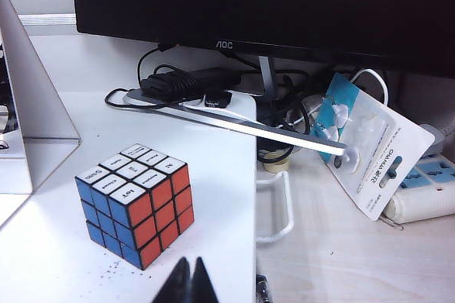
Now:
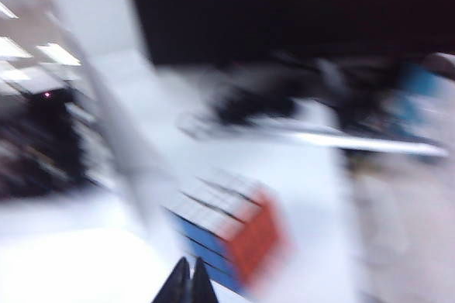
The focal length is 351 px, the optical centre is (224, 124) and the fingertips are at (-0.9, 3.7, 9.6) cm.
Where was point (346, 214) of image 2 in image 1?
[253, 199]
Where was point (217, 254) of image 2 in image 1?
[120, 224]
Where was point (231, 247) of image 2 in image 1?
[136, 218]
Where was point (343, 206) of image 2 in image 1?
[252, 191]
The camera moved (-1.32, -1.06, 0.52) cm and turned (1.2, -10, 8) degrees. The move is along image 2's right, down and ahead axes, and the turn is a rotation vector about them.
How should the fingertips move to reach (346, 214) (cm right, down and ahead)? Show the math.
Same point in image 1: (253, 199)
Lens distortion: small
With the camera's turn undone = (253, 199) rotated by (-1.2, 10, -8) degrees = (328, 200)
Disparity in x = 328 − 346 = -18 px
Pixels from centre = 328 − 224 = 104 px
Depth = (focal length × move right − pixels from centre × move ahead) ÷ disparity = (351 × (-1.32) − 104 × 0.52) ÷ (-18) = (-463.32 − 54.08) ÷ (-18) = -517.4 ÷ (-18) = 28.7 cm
Right of the camera = (x − centre x) × depth ÷ focal length = (346 − 224) × 28.7 ÷ 351 = 10.0 cm
Down from the camera = (y − centre y) × depth ÷ focal length = (214 − 124) × 28.7 ÷ 351 = 7.4 cm
Offset = (right, down, depth) − fingertips = (10.0, 7.4, 28.7) − (-0.9, 3.7, 9.6) = (10.9, 3.7, 19.1) cm
Would closing now pinch that exact spot? no
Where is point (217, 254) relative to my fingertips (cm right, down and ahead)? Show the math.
Same point in image 1: (120, 224)
Lens distortion: small
With the camera's turn undone = (120, 224) rotated by (-1.2, 10, -8) degrees = (198, 238)
Disparity in x = 198 − 217 = -19 px
Pixels from centre = 198 − 224 = -26 px
Depth = (focal length × move right − pixels from centre × move ahead) ÷ disparity = (351 × (-1.32) − (-26) × 0.52) ÷ (-19) = (-463.32 − (-13.52)) ÷ (-19) = -449.8 ÷ (-19) = 23.7 cm
Right of the camera = (x − centre x) × depth ÷ focal length = (217 − 224) × 23.7 ÷ 351 = -0.5 cm
Down from the camera = (y − centre y) × depth ÷ focal length = (254 − 124) × 23.7 ÷ 351 = 8.8 cm
Offset = (right, down, depth) − fingertips = (-0.5, 8.8, 23.7) − (-0.9, 3.7, 9.6) = (0.4, 5.1, 14.1) cm
Would closing now pinch that exact spot? no
